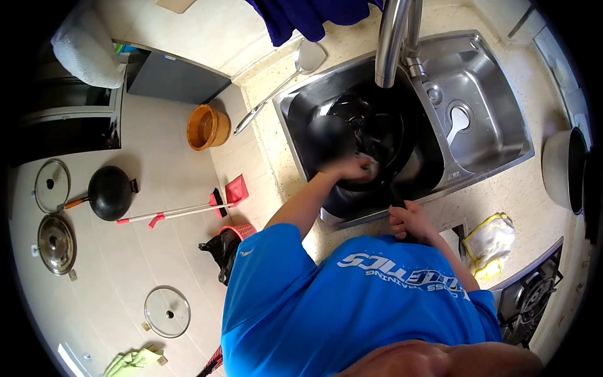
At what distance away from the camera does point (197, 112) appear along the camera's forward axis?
1.359m

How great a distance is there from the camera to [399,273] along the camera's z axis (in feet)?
0.752

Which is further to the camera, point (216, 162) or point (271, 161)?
point (216, 162)

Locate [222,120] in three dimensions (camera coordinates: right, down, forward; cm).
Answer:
(-66.5, -60.6, 139.5)

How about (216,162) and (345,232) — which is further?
(216,162)

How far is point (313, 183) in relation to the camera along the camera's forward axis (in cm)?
41.4

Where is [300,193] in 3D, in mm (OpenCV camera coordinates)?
(-8, -2, 402)

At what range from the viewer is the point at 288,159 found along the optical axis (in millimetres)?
497

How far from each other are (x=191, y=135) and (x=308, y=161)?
1.444m

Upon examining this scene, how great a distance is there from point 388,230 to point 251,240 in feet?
1.035

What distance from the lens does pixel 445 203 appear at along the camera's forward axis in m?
0.363

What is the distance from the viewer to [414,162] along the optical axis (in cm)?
50.3

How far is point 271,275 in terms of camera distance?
0.211 m

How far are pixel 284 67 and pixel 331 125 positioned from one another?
231mm

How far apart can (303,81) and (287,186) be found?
0.285m

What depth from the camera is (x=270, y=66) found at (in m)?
0.471

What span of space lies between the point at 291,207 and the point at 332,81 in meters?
0.361

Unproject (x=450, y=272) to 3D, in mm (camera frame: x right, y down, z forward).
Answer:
(229, 122, 221)

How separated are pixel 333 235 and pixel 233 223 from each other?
1.448 m

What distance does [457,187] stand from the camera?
34.4cm
